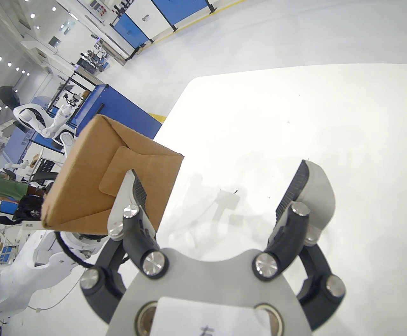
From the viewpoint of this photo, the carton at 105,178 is 11.6cm away.
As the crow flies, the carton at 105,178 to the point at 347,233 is 33.2cm.
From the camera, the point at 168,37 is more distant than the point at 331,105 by 345.5cm.
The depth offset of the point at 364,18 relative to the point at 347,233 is 83.1cm.
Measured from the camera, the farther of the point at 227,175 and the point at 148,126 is the point at 148,126.
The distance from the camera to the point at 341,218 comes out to 24.3cm.
